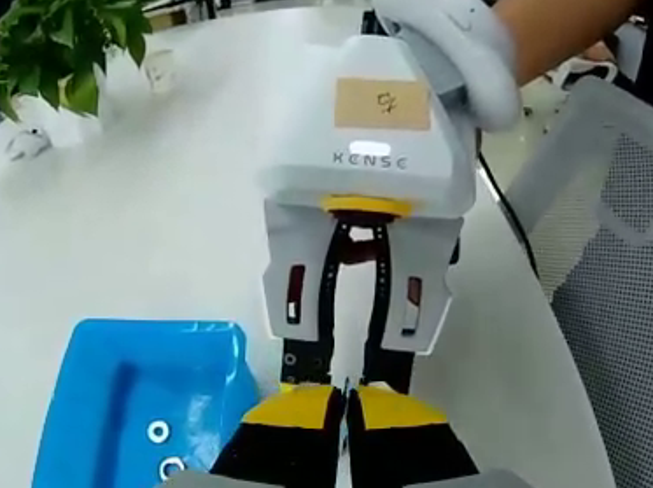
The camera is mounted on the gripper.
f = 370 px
measured depth of the washer @ (x=156, y=429)	18.7 cm
proximity winner the tan label vs the blue container	The tan label
length of the tan label	2.5 cm
